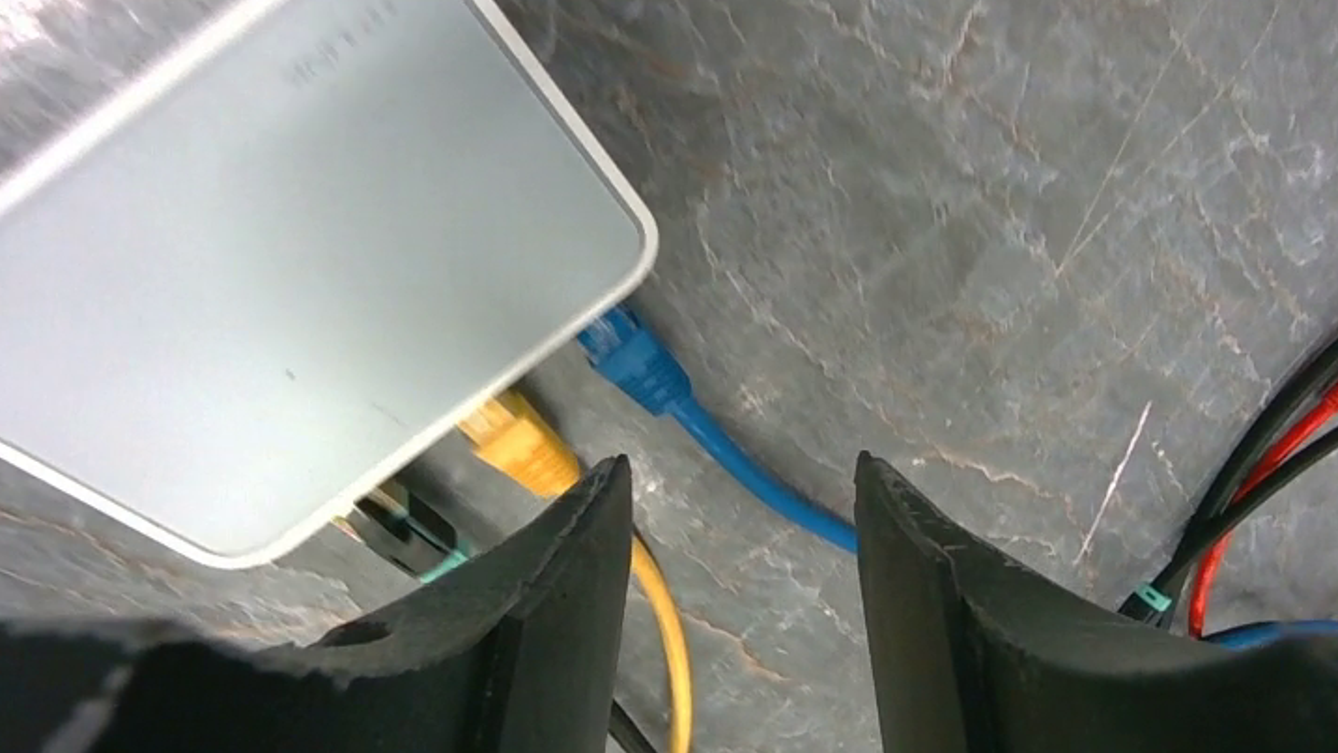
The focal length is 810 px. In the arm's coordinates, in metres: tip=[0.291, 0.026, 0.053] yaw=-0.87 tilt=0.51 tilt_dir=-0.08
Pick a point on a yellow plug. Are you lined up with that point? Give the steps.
Yellow plug: pixel (518, 445)
Going straight down, the gripper lands at: (688, 390)
Gap right in the picture ≈ -0.037 m
Gap up in the picture ≈ -0.004 m
Picture right, in the arm's axes = (cos(yaw), sin(yaw)) = (cos(-0.87), sin(-0.87)) = (0.645, -0.764)
Picture up, in the arm's axes = (-sin(yaw), cos(yaw)) = (0.764, 0.645)
Move = gap right * picture right + gap up * picture up = -0.037 * (0.645, -0.764) + (-0.004) * (0.764, 0.645) = (-0.027, 0.026) m
Target = tip + move = (0.291, 0.026) + (-0.027, 0.026) = (0.264, 0.052) m
Distance to move = sqrt((-0.027)^2 + 0.026^2) = 0.037 m
Lined up (within 0.02 m)? 0.037 >= 0.02, so no
